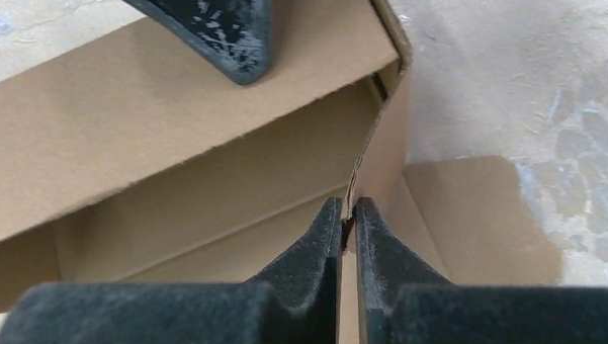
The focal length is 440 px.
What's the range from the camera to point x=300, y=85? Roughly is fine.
130 mm
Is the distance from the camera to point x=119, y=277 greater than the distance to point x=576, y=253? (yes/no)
yes
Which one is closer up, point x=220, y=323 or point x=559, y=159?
point x=220, y=323
